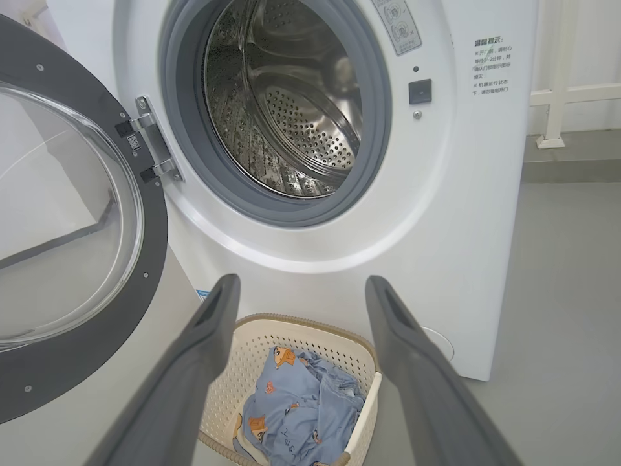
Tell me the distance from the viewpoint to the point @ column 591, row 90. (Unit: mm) 910
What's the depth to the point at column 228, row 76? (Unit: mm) 552
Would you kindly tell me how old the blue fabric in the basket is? I'm sorry, but the fabric's age can't be told from the photo.
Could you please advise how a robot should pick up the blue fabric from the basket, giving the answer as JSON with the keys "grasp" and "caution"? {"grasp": "pinch a raised fold of the fabric and lift slowly", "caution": "avoid catching the rim of the basket"}
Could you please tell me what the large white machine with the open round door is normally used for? Washing clothes
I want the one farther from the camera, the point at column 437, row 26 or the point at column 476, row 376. point at column 476, row 376
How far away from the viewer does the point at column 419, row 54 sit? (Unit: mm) 298
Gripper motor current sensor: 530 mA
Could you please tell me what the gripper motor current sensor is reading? The gripper motor current sensor is reading 530 mA.
